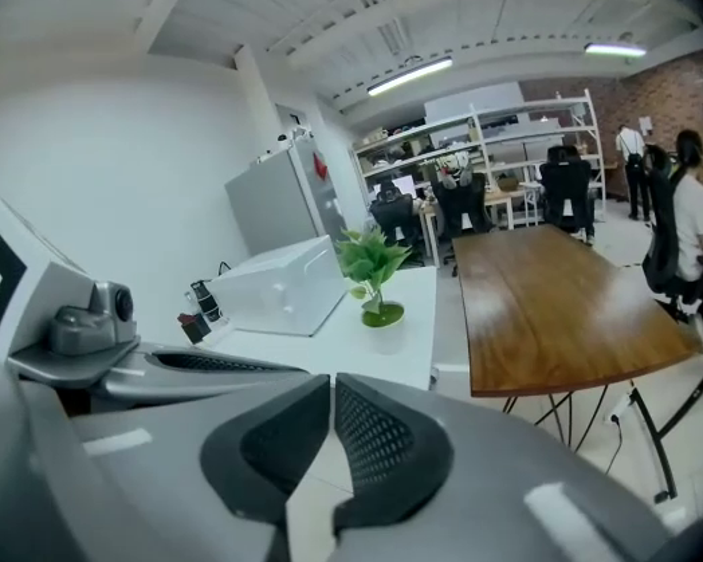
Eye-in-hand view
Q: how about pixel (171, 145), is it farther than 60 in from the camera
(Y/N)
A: N.
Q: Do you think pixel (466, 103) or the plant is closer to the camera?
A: The plant.
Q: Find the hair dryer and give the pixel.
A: Not in frame.
